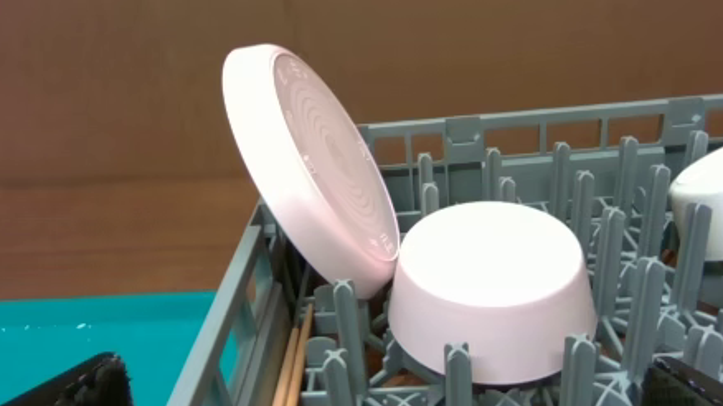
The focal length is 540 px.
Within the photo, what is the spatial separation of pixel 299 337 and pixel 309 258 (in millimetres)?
88

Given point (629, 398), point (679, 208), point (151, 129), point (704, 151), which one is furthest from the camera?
point (151, 129)

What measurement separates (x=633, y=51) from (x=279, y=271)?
44.3cm

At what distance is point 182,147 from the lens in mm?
665

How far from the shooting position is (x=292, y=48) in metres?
0.593

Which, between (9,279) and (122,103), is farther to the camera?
(122,103)

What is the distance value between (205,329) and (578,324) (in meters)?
0.183

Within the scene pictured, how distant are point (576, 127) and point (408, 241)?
25.8 centimetres

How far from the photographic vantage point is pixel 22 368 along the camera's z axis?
0.388 metres

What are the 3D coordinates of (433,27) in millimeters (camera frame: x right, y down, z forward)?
(77, -188, 565)

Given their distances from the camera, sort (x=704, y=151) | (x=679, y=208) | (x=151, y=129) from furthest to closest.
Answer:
(x=151, y=129) → (x=704, y=151) → (x=679, y=208)

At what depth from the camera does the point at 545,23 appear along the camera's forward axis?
21.65 inches

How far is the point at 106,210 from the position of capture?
0.620 metres

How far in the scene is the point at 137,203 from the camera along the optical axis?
2.048ft

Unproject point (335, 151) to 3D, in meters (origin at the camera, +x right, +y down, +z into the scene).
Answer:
(-0.016, -0.034, 0.354)

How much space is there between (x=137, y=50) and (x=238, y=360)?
1.509 ft

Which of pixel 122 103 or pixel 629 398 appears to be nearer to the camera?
pixel 629 398

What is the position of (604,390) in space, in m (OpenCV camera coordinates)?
(0.129, 0.099, 0.280)

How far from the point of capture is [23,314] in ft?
1.434

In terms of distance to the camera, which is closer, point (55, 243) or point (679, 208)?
point (679, 208)

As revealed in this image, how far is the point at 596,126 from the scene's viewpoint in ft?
1.560

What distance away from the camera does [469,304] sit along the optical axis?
0.845 feet

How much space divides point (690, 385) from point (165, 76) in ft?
2.082
